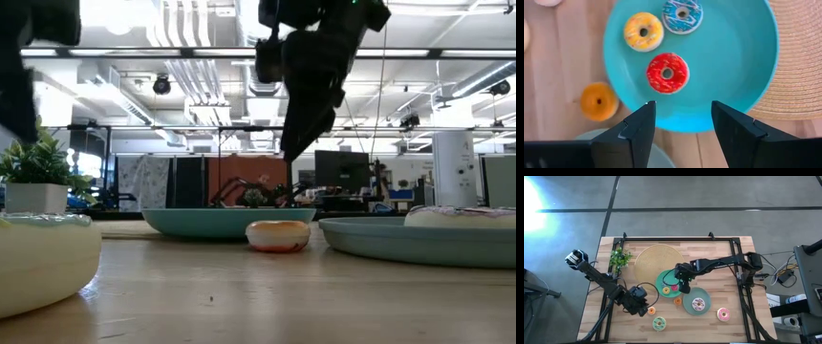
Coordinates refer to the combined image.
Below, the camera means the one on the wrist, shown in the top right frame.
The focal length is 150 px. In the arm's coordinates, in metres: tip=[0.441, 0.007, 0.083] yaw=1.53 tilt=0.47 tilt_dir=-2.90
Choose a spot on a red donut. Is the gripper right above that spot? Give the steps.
Red donut: at (667, 73)
Where the gripper would land: (690, 104)
Gap right in the picture: about -0.027 m
Gap up in the picture: about 0.038 m
Picture right, in the arm's axes = (cos(yaw), sin(yaw)) = (cos(1.53), sin(1.53)) = (0.041, 0.999)
Picture up, in the arm's axes = (-sin(yaw), cos(yaw)) = (-0.999, 0.041)
Move = gap right * picture right + gap up * picture up = -0.027 * (0.041, 0.999) + 0.038 * (-0.999, 0.041) = (-0.039, -0.025) m
Target = tip + move = (0.441, 0.007) + (-0.039, -0.025) = (0.402, -0.018) m
Distance to move = sqrt((-0.039)^2 + (-0.025)^2) = 0.046 m
Lined up (within 0.02 m)? 0.046 >= 0.02, so no
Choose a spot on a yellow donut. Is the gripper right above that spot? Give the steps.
Yellow donut: at (644, 32)
Where the gripper would land: (690, 104)
Gap right in the picture: about -0.054 m
Gap up in the picture: about 0.089 m
Picture right, in the arm's axes = (cos(yaw), sin(yaw)) = (cos(1.53), sin(1.53)) = (0.041, 0.999)
Picture up, in the arm's axes = (-sin(yaw), cos(yaw)) = (-0.999, 0.041)
Move = gap right * picture right + gap up * picture up = -0.054 * (0.041, 0.999) + 0.089 * (-0.999, 0.041) = (-0.091, -0.050) m
Target = tip + move = (0.441, 0.007) + (-0.091, -0.050) = (0.350, -0.043) m
Distance to move = sqrt((-0.091)^2 + (-0.050)^2) = 0.104 m
Lined up (within 0.02 m)? 0.104 >= 0.02, so no
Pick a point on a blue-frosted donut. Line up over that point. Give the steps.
Blue-frosted donut: at (683, 15)
Where the gripper would land: (690, 104)
Gap right in the picture: about -0.006 m
Gap up in the picture: about 0.109 m
Picture right, in the arm's axes = (cos(yaw), sin(yaw)) = (cos(1.53), sin(1.53)) = (0.041, 0.999)
Picture up, in the arm's axes = (-sin(yaw), cos(yaw)) = (-0.999, 0.041)
Move = gap right * picture right + gap up * picture up = -0.006 * (0.041, 0.999) + 0.109 * (-0.999, 0.041) = (-0.109, -0.002) m
Target = tip + move = (0.441, 0.007) + (-0.109, -0.002) = (0.332, 0.005) m
Distance to move = sqrt((-0.109)^2 + (-0.002)^2) = 0.109 m
Lined up before moving (within 0.02 m)? 0.109 >= 0.02, so no
